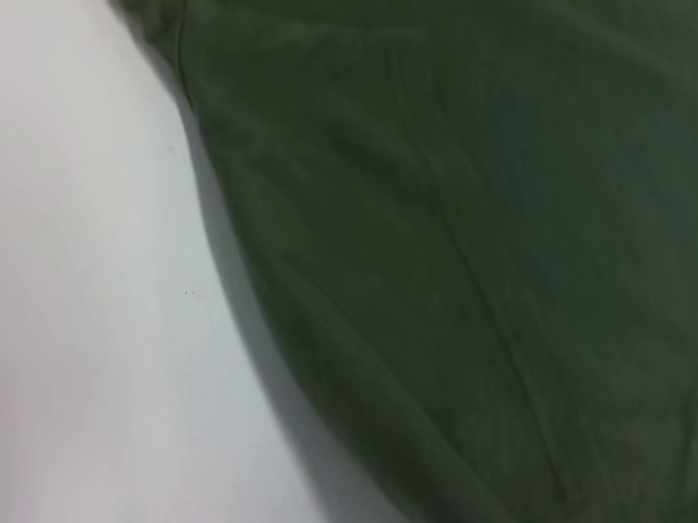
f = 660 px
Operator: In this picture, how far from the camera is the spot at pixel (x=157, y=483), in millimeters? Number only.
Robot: 186
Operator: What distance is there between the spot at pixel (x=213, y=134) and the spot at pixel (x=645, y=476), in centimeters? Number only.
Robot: 20.7
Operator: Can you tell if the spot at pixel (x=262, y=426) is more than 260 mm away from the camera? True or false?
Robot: false
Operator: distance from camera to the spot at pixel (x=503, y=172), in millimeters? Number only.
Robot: 269
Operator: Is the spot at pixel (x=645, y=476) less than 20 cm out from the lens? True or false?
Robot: false
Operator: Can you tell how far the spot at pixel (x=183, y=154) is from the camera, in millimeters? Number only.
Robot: 213
